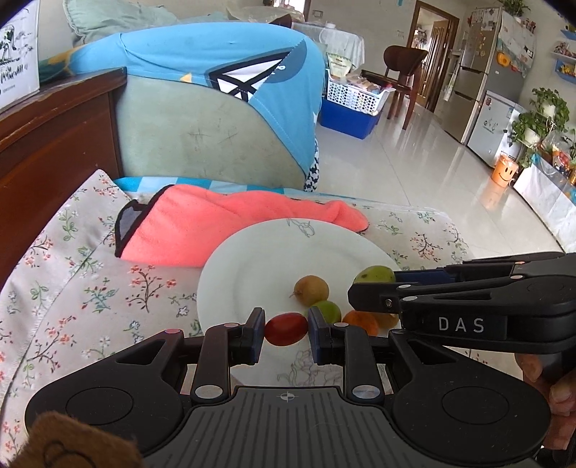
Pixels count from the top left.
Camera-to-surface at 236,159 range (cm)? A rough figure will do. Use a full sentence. Relative to the camera, the surface at 236,159 sits at a depth of 38 centimetres.
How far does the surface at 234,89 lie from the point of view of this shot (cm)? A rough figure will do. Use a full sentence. From where the picture was taken, the surface at 234,89 is about 31 centimetres away.
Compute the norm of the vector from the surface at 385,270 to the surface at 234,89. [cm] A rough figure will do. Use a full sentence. The distance from the surface at 385,270 to the surface at 234,89 is 29 centimetres.
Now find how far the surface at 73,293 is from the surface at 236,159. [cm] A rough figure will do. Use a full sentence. In the real scene, the surface at 236,159 and the surface at 73,293 are separated by 29 centimetres, point to point.
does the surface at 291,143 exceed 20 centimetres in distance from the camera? Yes.
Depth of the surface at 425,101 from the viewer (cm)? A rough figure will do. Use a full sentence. In this image, the depth of the surface at 425,101 is roughly 366 centimetres.
